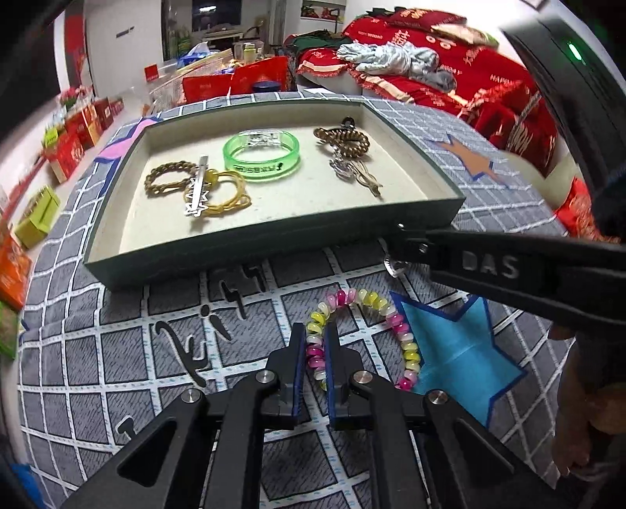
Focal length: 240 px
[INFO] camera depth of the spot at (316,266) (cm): 15.8
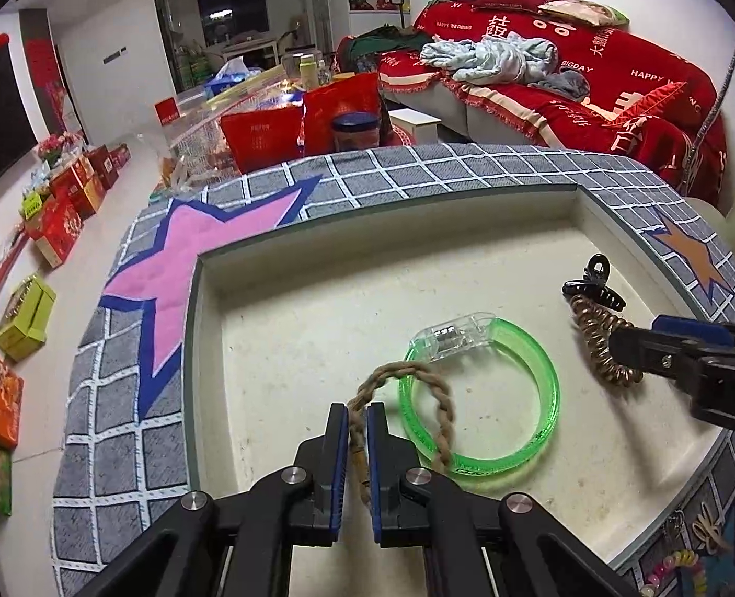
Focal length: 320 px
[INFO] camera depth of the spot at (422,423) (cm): 13.1
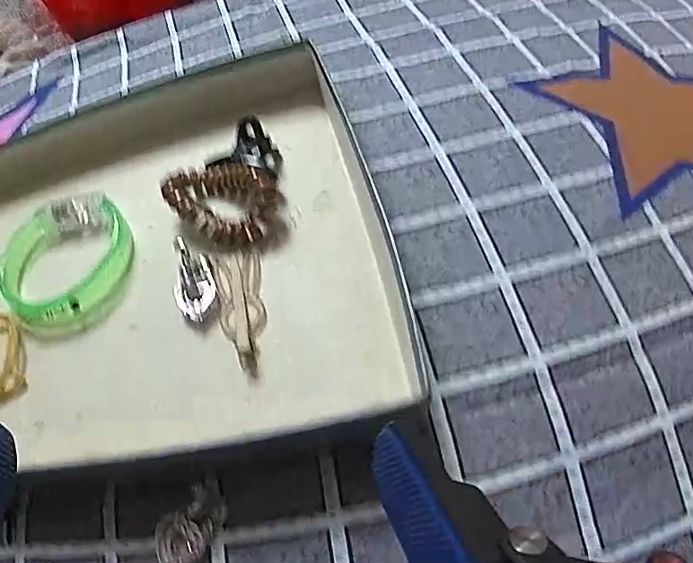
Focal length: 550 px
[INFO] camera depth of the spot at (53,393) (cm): 21.7
